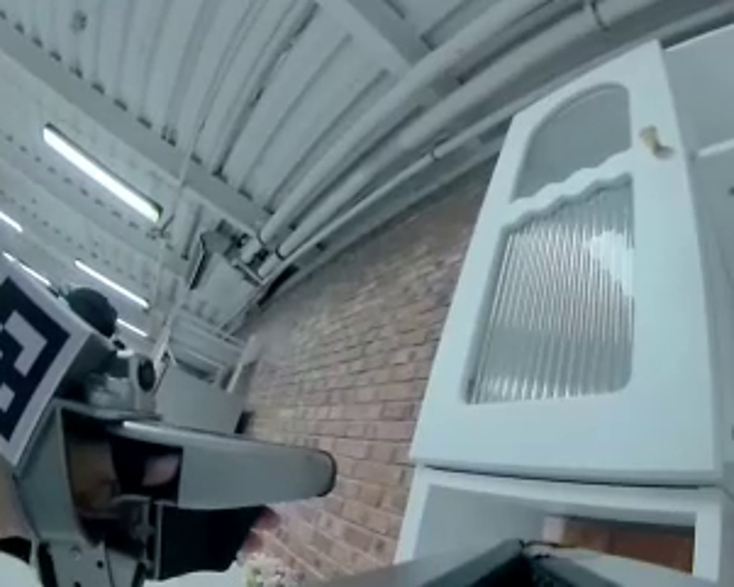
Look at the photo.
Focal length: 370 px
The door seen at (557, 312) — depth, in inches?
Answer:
12.2 inches
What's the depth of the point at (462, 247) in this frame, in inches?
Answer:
47.6 inches
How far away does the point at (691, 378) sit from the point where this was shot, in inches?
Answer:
6.3 inches
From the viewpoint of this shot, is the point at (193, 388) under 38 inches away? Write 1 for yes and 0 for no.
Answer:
0
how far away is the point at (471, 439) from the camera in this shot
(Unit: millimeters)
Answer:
305 millimeters
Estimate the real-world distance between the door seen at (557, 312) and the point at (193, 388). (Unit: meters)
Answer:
2.187 meters
